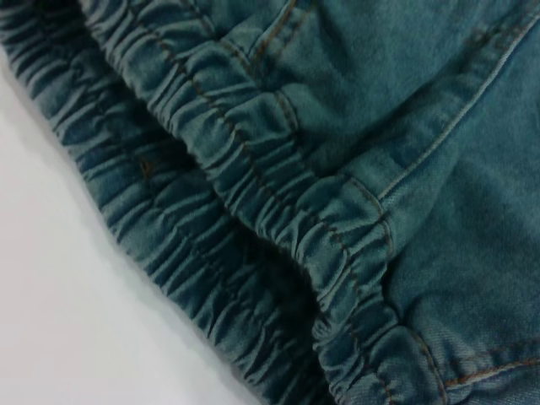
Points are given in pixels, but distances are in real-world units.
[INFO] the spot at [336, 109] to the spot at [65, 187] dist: 10 centimetres
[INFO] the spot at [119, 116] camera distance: 18 centimetres
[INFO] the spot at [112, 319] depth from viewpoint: 17 centimetres
